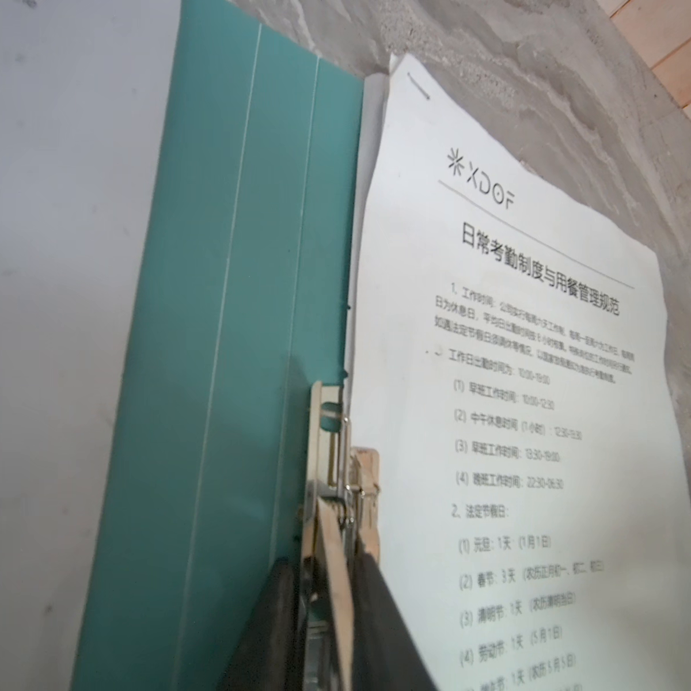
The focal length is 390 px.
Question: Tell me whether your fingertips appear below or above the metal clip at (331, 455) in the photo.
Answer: Below.

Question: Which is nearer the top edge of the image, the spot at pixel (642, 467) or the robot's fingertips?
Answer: The spot at pixel (642, 467).

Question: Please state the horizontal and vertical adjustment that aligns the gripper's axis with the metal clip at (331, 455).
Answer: Right 0.1 inches, up 0.7 inches.

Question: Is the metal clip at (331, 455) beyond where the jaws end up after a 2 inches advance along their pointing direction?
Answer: No.

